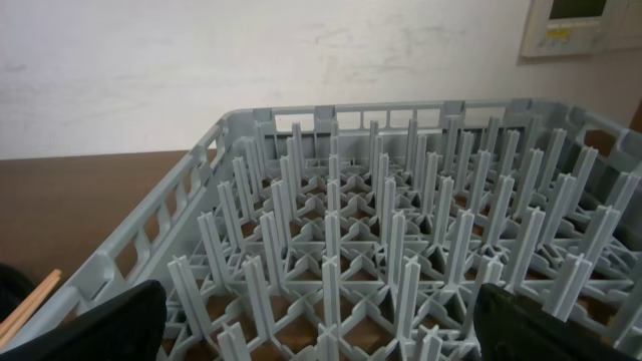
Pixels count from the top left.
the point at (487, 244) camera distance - 328mm.
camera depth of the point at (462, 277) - 288mm.
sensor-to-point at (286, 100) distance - 589mm.
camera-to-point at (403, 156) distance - 499mm.
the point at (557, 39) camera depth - 519mm.
